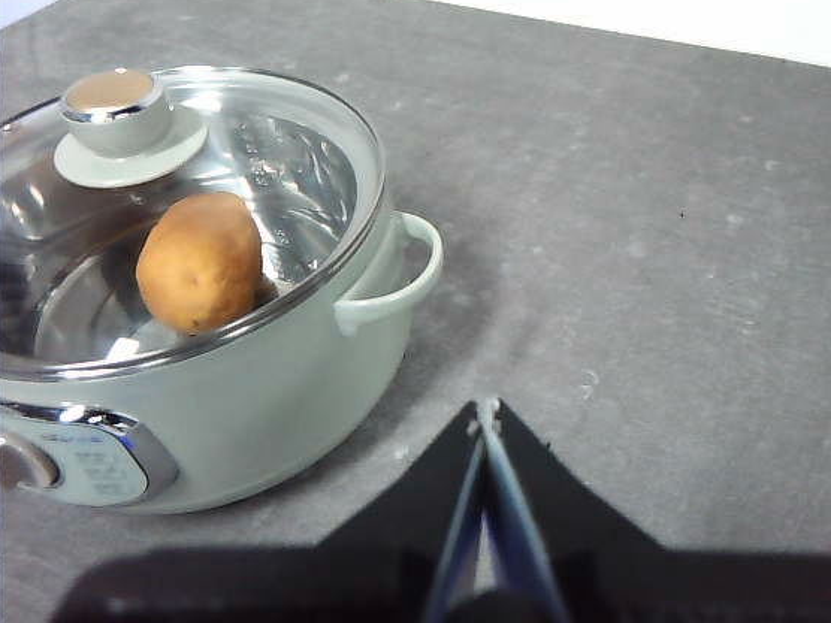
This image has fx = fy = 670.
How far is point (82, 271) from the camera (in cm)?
41.6
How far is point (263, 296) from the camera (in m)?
0.406
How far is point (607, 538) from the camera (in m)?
0.081
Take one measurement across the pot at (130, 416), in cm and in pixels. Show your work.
Actual size ≈ 25.6 cm
Edges: (218, 67), (218, 504)
Size in pixels = 504 - 67 = 437 px
